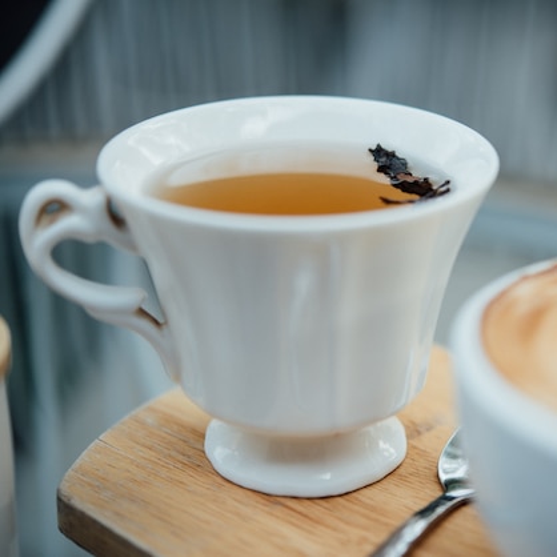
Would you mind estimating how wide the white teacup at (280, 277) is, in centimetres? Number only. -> 9.2
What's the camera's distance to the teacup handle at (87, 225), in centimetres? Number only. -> 31.9
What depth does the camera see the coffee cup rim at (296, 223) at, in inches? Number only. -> 11.4
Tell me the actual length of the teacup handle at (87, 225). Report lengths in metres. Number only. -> 0.056
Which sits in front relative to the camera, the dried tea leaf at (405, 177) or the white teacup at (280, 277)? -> white teacup
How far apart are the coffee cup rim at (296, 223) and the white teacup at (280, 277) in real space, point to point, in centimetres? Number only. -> 1.5
